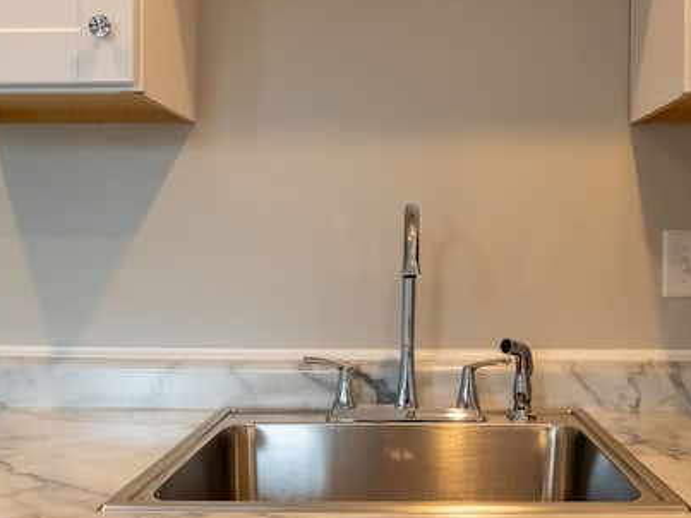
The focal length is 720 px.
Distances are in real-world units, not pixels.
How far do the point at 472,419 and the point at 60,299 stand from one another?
76 centimetres

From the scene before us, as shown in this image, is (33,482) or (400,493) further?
(400,493)

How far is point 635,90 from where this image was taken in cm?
124

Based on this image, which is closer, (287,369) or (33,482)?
(33,482)

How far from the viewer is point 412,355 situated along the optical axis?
1.21 m

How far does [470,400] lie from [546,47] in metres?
0.64

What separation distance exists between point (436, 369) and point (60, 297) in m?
0.68

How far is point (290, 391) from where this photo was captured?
1270mm

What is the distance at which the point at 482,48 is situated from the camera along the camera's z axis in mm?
1291

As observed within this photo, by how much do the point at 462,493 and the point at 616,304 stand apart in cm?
44

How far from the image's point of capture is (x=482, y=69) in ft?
4.24

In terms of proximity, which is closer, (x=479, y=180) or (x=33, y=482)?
(x=33, y=482)

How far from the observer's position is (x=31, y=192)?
53.0 inches

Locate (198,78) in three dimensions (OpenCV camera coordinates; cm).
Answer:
(-26, -33, 132)

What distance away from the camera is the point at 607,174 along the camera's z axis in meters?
1.27

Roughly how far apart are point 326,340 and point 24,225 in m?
0.58

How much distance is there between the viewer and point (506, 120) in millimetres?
1288

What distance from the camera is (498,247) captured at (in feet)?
4.24

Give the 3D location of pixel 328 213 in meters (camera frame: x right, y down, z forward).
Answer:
(-0.03, -0.08, 1.31)

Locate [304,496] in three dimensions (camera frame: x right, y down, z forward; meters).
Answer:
(-0.06, 0.37, 1.16)

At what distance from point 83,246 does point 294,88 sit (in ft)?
1.56
